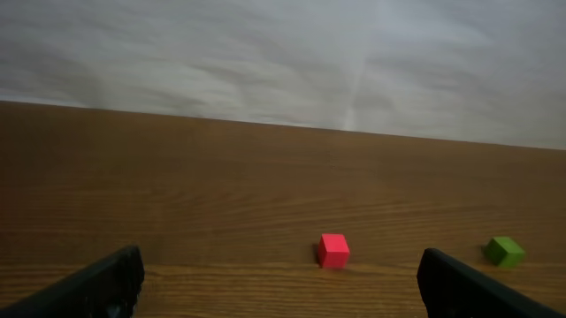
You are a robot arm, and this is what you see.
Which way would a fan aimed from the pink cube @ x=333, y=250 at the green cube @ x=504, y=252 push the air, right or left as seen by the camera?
right
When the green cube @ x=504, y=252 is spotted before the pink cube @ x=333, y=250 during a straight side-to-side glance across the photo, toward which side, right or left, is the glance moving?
left
